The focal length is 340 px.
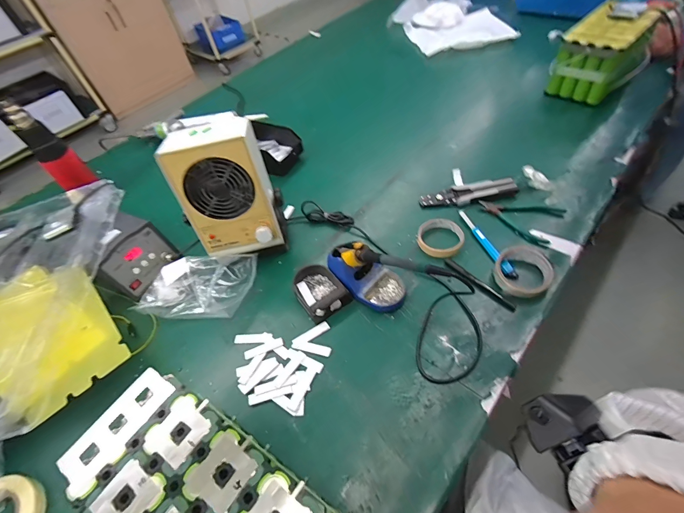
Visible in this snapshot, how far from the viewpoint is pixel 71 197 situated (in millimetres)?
692

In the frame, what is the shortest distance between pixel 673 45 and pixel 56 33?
2879 mm

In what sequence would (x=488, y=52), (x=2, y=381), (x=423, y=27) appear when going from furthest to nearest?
1. (x=423, y=27)
2. (x=488, y=52)
3. (x=2, y=381)

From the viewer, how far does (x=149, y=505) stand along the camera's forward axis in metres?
0.320

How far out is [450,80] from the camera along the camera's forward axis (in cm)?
90.8

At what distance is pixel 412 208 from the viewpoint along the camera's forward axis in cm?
71.3

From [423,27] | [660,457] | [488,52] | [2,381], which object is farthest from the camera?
[423,27]

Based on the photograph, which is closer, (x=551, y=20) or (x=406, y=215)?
(x=406, y=215)

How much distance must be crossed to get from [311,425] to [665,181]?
1.651m

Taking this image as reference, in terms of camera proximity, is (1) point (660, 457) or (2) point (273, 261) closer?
(1) point (660, 457)

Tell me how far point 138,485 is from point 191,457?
0.054 m

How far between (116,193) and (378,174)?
558mm

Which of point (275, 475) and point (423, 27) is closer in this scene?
point (275, 475)

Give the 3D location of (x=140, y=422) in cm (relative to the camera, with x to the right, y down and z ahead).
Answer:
(-22.2, 18.3, 37.3)

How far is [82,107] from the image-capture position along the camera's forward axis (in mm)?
2237

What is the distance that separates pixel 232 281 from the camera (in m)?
0.643

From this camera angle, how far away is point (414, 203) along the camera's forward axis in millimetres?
718

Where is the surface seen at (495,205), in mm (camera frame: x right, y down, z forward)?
(306, -102, 673)

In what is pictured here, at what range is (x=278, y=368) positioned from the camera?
531mm

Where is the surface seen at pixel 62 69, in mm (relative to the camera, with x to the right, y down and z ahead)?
(-1749, -1171, 2115)

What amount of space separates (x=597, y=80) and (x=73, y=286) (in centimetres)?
114.6

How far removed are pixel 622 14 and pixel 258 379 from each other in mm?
1129

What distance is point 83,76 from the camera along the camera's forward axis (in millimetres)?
2164
